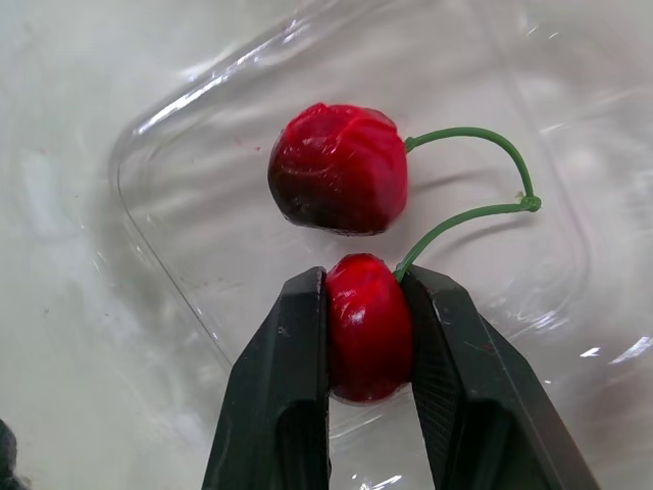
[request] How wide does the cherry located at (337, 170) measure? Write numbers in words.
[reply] Thirty-one millimetres
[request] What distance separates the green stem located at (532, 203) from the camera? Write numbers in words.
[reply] One hundred ten millimetres
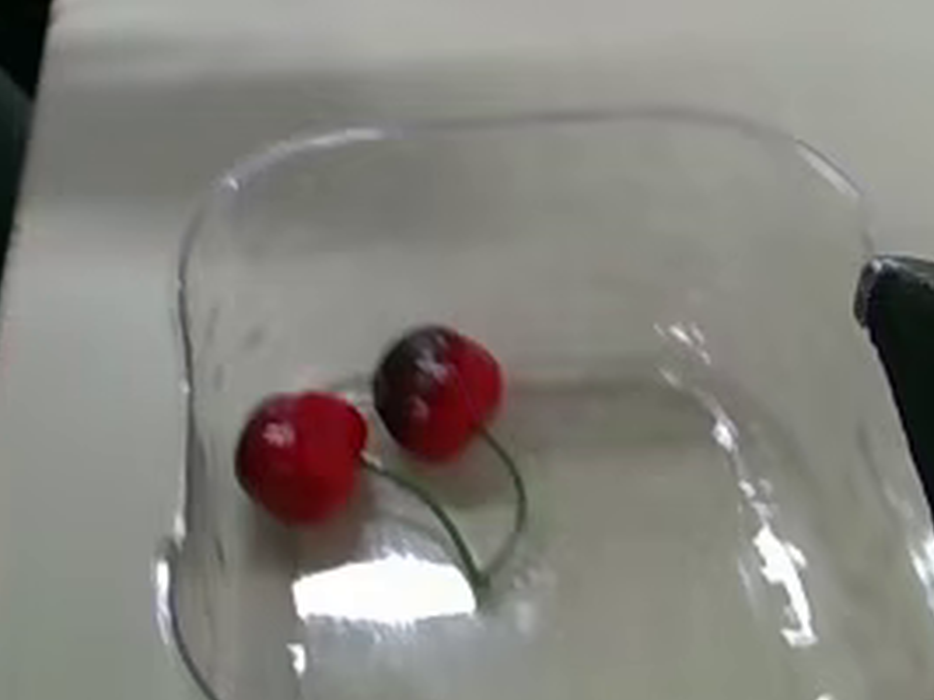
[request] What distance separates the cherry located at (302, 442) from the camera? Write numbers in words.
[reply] Three hundred twenty-two millimetres
